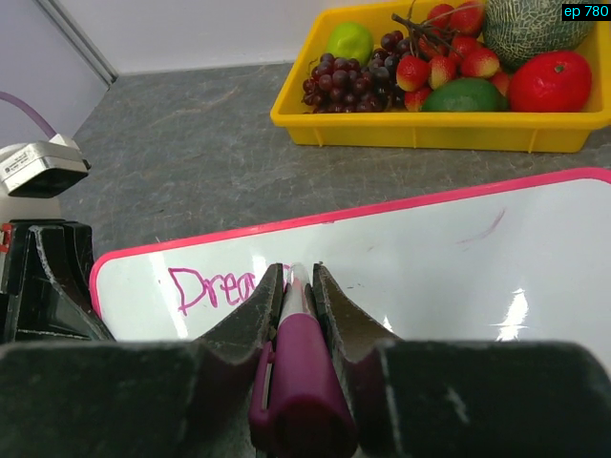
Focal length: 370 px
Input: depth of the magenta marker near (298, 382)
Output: 66 millimeters
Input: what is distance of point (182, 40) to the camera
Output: 723 millimeters
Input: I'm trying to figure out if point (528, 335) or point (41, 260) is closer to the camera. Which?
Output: Point (528, 335)
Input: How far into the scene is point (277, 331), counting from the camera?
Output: 95 millimeters
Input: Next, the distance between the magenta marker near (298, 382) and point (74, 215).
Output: 658 millimeters
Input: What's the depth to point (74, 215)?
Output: 605 millimeters
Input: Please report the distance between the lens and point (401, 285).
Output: 215 millimeters
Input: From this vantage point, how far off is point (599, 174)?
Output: 188 millimeters
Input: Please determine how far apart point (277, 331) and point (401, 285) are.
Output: 135 millimeters
